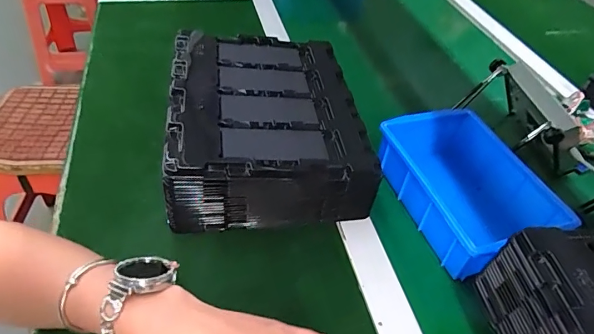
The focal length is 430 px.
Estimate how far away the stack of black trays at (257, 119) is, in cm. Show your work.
Opposite edges: (161, 165), (380, 165)
Actual size: about 27.3 cm
Size in the image = 380 - 161 = 219 px
Distance = focal length * actual size / size in the image = 430 * 27.3 / 219 = 53.6 cm
